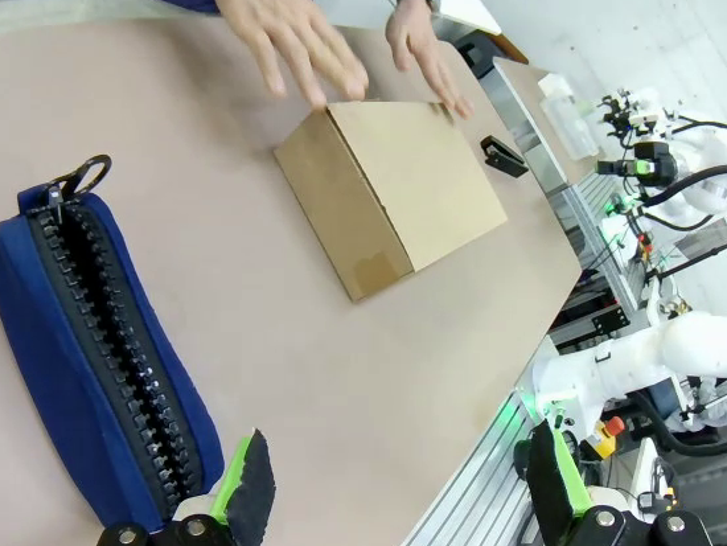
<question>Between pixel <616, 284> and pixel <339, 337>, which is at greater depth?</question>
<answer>Pixel <616, 284>.</answer>
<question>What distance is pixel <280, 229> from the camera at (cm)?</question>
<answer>Around 46.2 cm.</answer>
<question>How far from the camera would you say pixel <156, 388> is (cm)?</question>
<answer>Around 22.4 cm.</answer>
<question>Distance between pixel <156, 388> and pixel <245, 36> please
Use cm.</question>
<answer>Around 32.2 cm.</answer>
